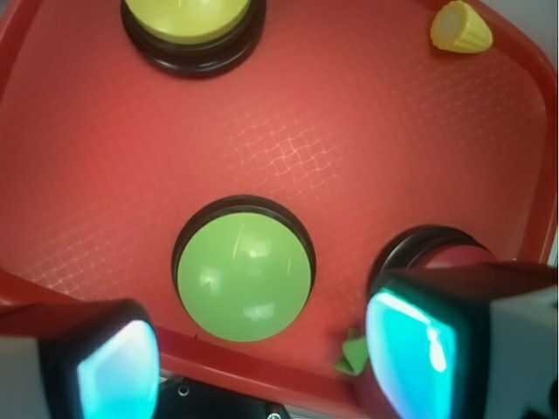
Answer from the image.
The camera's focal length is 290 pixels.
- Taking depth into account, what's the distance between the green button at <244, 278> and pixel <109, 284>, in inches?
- 3.6 in
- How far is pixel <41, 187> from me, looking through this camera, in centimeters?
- 17.0 cm
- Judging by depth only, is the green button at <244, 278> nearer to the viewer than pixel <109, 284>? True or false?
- true
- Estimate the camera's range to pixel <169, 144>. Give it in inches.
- 6.9 in
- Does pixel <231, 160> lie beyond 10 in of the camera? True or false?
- false
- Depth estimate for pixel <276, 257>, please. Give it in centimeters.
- 15.1 cm
